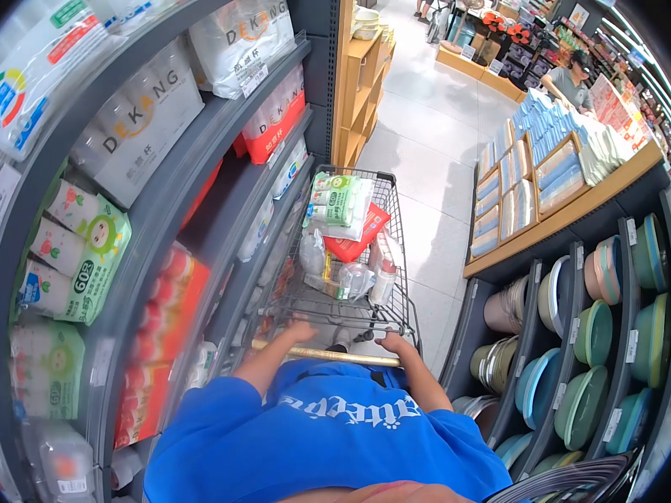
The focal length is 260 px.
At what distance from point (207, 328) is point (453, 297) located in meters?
1.62

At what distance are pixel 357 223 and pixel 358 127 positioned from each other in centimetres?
71.8

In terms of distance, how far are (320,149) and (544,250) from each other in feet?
4.04

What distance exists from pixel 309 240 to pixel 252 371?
0.70m

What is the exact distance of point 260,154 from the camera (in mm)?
731

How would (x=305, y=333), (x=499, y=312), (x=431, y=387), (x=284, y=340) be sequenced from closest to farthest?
(x=431, y=387), (x=284, y=340), (x=305, y=333), (x=499, y=312)

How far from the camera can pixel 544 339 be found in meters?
0.89

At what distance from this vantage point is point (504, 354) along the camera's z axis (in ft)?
3.62

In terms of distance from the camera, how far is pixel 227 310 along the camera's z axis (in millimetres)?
924

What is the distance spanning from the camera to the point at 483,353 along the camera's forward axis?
1308mm

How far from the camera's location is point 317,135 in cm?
103.2

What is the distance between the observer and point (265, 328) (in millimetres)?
1343

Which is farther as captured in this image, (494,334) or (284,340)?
(494,334)

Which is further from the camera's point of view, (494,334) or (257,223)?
(494,334)

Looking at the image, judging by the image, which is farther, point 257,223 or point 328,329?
point 328,329

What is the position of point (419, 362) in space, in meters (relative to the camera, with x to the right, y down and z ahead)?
(0.217, 0.279, 0.591)

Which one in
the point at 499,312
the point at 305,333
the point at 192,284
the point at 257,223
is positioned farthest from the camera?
the point at 499,312

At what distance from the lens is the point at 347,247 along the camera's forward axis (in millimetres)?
1159

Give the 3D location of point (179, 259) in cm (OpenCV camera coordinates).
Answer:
(-34.3, 1.5, 49.6)

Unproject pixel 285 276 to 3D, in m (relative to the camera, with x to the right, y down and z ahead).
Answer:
(-0.281, 0.140, 1.446)

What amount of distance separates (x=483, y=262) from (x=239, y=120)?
1619 mm

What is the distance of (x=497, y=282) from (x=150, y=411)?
191.0 centimetres

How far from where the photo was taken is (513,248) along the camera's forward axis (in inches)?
46.69
